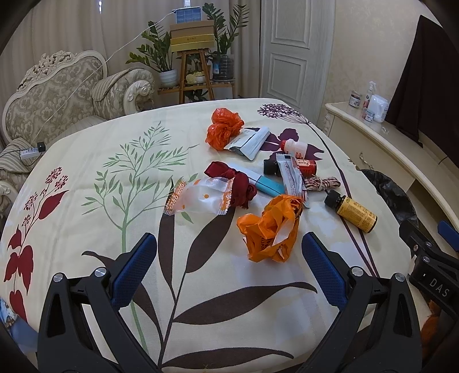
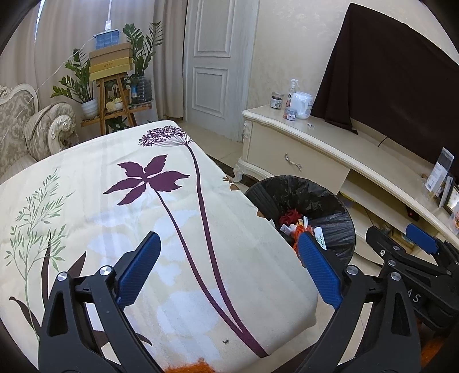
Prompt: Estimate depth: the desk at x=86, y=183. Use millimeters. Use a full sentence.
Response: The estimated depth of the desk at x=86, y=183 from the camera is 230 mm.

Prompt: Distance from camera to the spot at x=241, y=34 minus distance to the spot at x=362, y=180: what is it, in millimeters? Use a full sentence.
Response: Along the optical axis, the spot at x=241, y=34 is offset behind the spot at x=362, y=180 by 307 mm.

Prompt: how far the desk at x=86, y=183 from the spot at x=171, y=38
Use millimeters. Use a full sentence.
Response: As the crow flies, the desk at x=86, y=183 to the spot at x=171, y=38 is 2034 mm.

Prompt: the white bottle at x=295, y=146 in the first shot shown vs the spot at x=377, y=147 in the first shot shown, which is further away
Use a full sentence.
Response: Ranking the white bottle at x=295, y=146 in the first shot shown and the spot at x=377, y=147 in the first shot shown by depth, the farther comes out as the spot at x=377, y=147 in the first shot shown.

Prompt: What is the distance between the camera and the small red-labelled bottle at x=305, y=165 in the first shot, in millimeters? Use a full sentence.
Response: The distance between the lens and the small red-labelled bottle at x=305, y=165 in the first shot is 212 mm.

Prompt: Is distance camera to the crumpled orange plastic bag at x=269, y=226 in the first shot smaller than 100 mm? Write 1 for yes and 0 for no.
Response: 0

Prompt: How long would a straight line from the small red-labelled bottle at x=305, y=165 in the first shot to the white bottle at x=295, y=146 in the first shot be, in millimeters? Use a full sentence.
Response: Between the small red-labelled bottle at x=305, y=165 in the first shot and the white bottle at x=295, y=146 in the first shot, the distance is 45 mm.

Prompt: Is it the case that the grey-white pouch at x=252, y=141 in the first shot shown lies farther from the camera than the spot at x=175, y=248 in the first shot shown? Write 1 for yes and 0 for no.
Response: 1

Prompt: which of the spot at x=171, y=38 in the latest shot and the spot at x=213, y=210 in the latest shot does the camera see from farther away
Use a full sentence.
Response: Of the two, the spot at x=171, y=38 in the latest shot and the spot at x=213, y=210 in the latest shot, the farther is the spot at x=171, y=38 in the latest shot.

